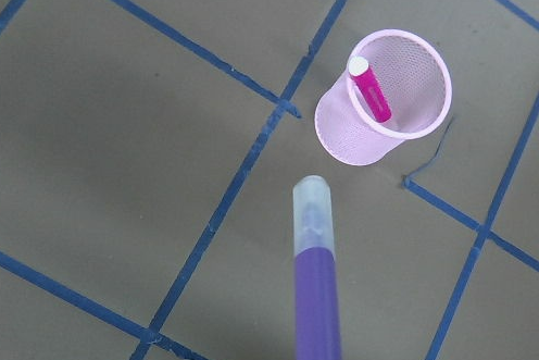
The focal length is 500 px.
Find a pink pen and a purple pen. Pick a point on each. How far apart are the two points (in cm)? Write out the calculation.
Pink pen: pixel (362, 74), depth ≈ 35.8 cm
Purple pen: pixel (318, 357), depth ≈ 15.8 cm
Difference across the image ≈ 15.9 cm
Depth difference = 35.8 - 15.8 = 20.0 cm
Distance = √(difference across the image² + depth difference²) = √(15.9² + 20.0²) = 25.6 cm
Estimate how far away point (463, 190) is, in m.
0.49
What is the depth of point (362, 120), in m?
0.38
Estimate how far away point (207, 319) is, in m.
0.42
